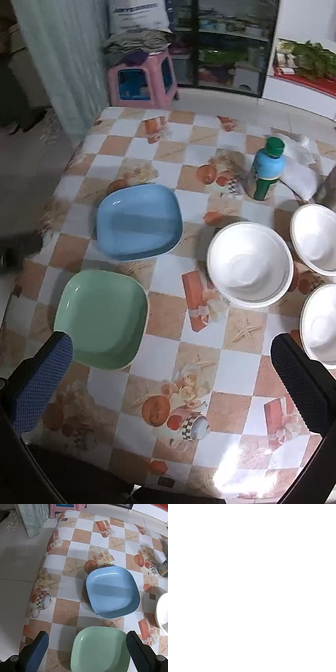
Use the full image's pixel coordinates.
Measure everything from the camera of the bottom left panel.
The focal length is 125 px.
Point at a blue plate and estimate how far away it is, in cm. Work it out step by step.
Location: (112, 591)
Edges: (106, 566), (119, 617)
Size in the image = sqrt((119 - 106)^2 + (617 - 566)^2) = 53 px
True size ≈ 14.2 cm
Depth = focal length * true size / size in the image = 125 * 14.2 / 53 = 33.5 cm
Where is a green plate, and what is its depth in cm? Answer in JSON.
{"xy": [100, 654], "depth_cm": 28.6}
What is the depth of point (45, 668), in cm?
26.7
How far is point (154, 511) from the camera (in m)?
1.122
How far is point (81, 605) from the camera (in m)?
0.324
